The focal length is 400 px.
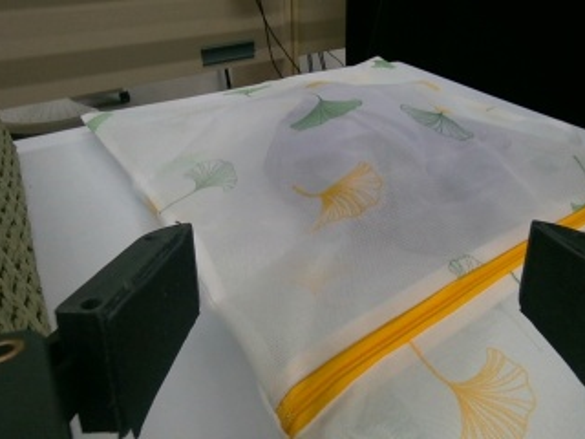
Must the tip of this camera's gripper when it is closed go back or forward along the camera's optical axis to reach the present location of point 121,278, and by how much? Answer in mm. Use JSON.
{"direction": "back", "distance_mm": 39}

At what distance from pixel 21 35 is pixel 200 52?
0.516 meters

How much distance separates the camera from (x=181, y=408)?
0.186m

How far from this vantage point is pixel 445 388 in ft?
0.607

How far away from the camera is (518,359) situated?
195mm

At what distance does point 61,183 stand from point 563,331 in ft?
1.193

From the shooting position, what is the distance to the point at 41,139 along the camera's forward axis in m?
0.402

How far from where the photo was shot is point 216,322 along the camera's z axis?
0.731ft

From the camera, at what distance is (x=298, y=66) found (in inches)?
65.66

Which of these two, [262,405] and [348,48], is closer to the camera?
[262,405]

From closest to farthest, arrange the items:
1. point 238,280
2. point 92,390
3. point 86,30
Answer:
1. point 92,390
2. point 238,280
3. point 86,30

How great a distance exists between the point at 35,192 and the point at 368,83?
39.6cm

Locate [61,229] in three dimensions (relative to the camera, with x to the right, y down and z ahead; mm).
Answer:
(-163, 7, 291)

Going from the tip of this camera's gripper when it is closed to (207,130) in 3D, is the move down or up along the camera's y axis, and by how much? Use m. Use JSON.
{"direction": "up", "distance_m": 0.096}

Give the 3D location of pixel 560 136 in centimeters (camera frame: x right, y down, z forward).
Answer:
(28.1, -8.7, 39.5)

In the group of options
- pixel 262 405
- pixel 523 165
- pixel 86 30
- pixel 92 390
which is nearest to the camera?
pixel 92 390

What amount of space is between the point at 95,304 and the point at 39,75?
1436 millimetres

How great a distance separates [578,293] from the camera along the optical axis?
0.074m

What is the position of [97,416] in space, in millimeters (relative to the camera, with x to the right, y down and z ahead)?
(-32, 33, 67)

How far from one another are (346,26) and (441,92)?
43.51 inches

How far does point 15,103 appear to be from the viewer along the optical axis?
1.234 meters

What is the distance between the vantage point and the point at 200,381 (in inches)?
7.73

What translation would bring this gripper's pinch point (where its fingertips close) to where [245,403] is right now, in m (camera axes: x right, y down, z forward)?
(-0.039, 0.078, 0.074)

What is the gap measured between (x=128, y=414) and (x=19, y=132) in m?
1.849

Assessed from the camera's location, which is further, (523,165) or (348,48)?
(348,48)

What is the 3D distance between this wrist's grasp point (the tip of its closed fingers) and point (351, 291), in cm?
10.4

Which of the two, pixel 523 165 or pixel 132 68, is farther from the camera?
pixel 132 68
